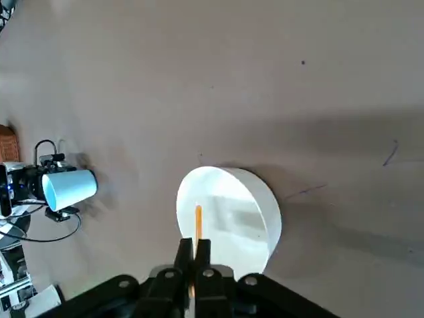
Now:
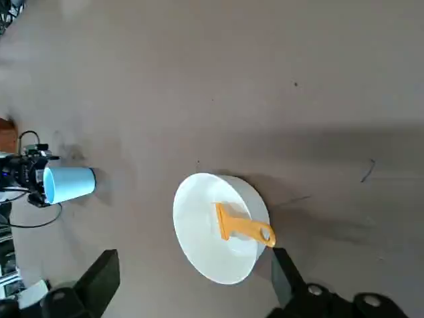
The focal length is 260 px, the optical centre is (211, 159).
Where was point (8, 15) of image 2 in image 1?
[0, 19]
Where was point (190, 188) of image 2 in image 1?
[193, 182]
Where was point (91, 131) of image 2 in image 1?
[89, 132]
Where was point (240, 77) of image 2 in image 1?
[240, 60]
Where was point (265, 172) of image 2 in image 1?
[274, 161]
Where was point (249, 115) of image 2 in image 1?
[252, 101]
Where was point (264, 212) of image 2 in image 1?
[274, 205]
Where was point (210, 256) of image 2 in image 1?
[219, 255]
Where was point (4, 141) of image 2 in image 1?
[5, 148]
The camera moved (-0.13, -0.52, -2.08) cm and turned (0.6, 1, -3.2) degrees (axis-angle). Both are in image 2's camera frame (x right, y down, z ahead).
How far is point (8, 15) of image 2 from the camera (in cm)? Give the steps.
In image 1: (0, 19)
Lens distortion: small
With the camera's turn undone = (0, 19) rotated by (-0.6, -1, 3.2) degrees = (2, 9)
Parallax in x = 2 - 8 = -6 px, too small to triangulate
Depth ~ 85.3 cm
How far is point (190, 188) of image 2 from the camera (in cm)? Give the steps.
In image 1: (193, 182)
Lens distortion: small
With the camera's turn undone = (193, 182) rotated by (-0.6, -1, 3.2) degrees = (187, 184)
Parallax in y = 184 - 188 = -4 px, too small to triangulate
Depth ~ 29.8 cm
